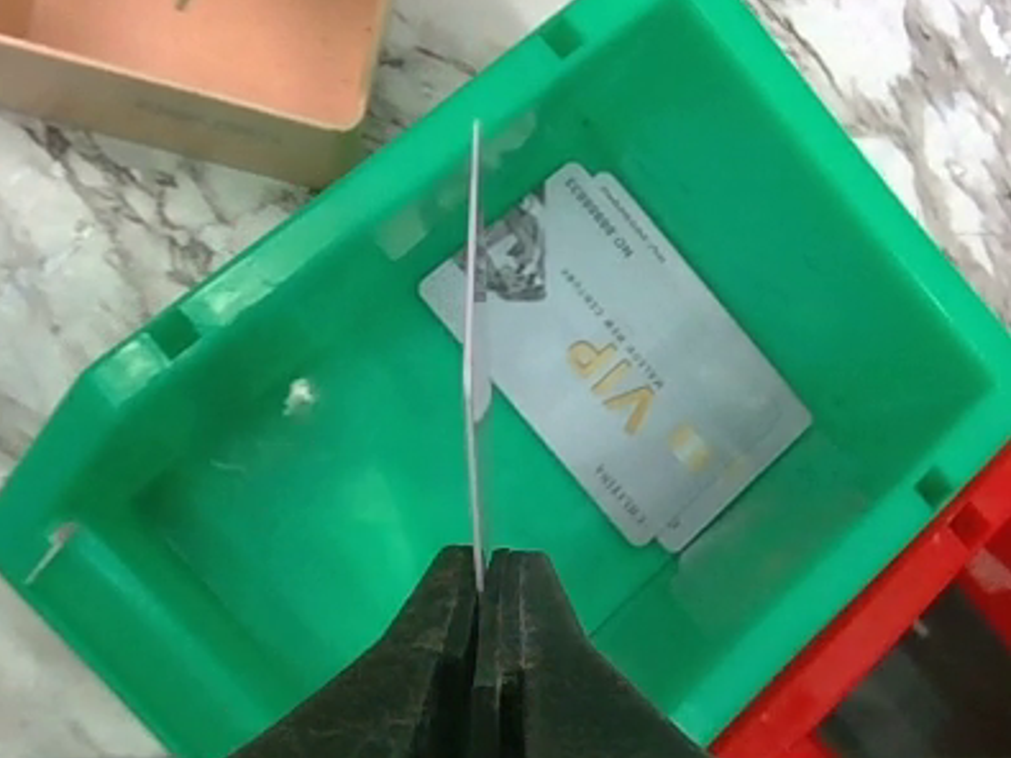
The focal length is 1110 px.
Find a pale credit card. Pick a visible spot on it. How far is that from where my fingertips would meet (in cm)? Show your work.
Where the fingertips would meet: at (492, 569), depth ≈ 14.9 cm
Pale credit card: at (659, 405), depth ≈ 28.1 cm
Ahead = object depth − fingertip depth = 28.1 − 14.9 = 13.2 cm
Right of the fingertips ≈ 3.6 cm
Down from the fingertips ≈ -2.5 cm
Total distance = √(ahead² + right² + down²) = √(13.2² + 3.6² + (-2.5)²) = 13.9 cm
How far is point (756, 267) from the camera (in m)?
0.26
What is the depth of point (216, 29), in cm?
26.8
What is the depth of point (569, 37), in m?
0.21
